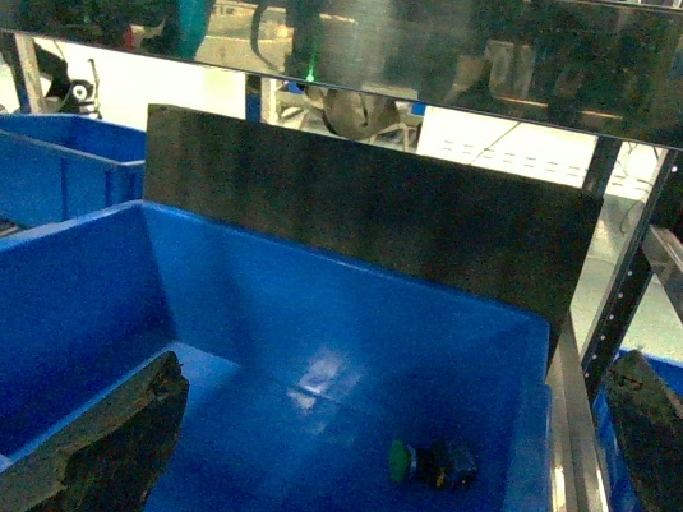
How far into the scene is point (442, 195), counting from the camera? Answer in inches. Round it.
19 in
How far into the scene is point (631, 312), counting from the camera? Answer in inches. Round it.
34 in
How far into the scene is point (359, 414), counting from the camera? Answer in inches. Round it.
22 in
How far into the scene is point (485, 239), counting from the camera? Answer in inches. Round it.
19 in
How far into the scene is point (138, 430), counting from the camera? Answer in inches. Round it.
3 in
